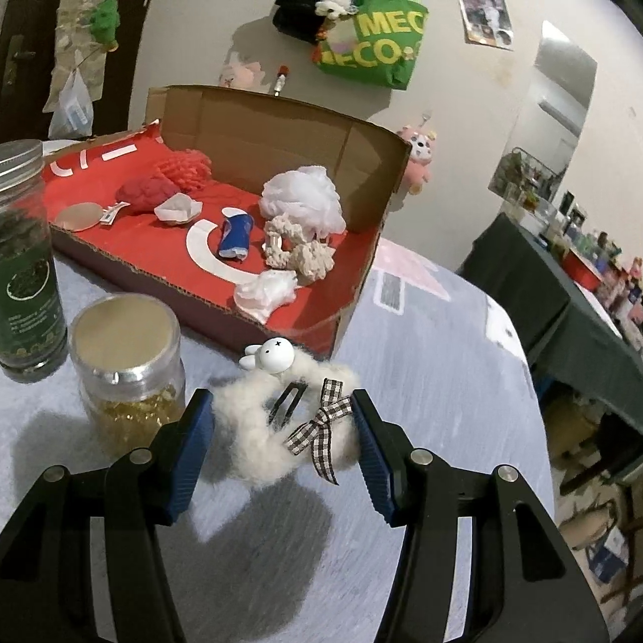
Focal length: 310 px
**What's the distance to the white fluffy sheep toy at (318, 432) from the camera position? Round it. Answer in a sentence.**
The camera sees the white fluffy sheep toy at (318, 432) at a depth of 10 centimetres.

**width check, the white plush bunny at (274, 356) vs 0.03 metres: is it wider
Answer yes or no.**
No

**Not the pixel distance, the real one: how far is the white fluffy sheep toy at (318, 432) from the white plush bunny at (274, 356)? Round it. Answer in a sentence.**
The direct distance between the white fluffy sheep toy at (318, 432) and the white plush bunny at (274, 356) works out to 3 centimetres.

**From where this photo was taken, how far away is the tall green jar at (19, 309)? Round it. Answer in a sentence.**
In this image, the depth of the tall green jar at (19, 309) is roughly 11 centimetres.

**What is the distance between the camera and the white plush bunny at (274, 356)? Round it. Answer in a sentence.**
The white plush bunny at (274, 356) appears at a camera distance of 12 centimetres.

